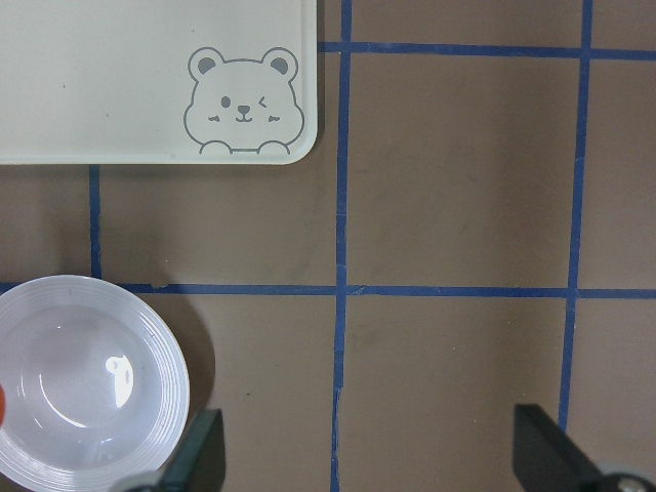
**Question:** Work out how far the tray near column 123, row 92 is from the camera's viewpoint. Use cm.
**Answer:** The tray near column 123, row 92 lies at roughly 45.8 cm from the camera.

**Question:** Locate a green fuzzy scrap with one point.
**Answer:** I can't answer that: there isn't a green fuzzy scrap in the photo.

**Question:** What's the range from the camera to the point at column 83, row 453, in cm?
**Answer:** Judging by eye, the point at column 83, row 453 is 47.7 cm from the camera.

